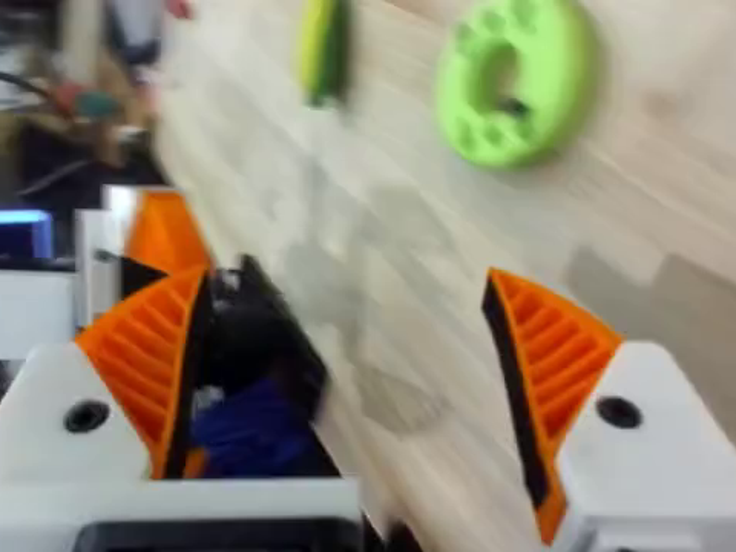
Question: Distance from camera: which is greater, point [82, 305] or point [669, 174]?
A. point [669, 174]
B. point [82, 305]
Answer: B

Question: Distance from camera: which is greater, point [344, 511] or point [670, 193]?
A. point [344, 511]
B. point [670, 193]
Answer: B

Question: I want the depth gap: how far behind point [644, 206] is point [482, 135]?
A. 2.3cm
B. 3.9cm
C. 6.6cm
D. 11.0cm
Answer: B

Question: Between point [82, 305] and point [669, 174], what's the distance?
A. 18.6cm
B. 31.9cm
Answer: B

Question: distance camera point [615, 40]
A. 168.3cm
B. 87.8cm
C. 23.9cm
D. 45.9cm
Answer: C

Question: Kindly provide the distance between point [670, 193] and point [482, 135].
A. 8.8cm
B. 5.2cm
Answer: A

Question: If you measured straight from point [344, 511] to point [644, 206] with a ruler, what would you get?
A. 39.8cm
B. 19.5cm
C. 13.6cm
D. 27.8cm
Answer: B

